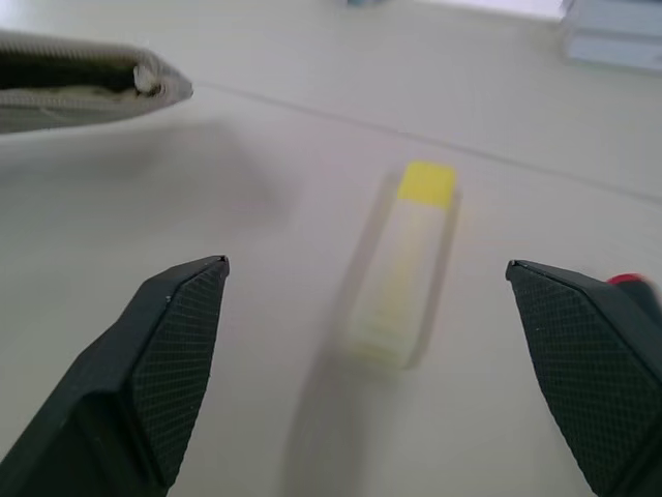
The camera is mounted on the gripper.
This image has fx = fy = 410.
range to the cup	no cup in view
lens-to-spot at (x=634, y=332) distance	0.064 m
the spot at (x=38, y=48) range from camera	0.143 m
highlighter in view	yes
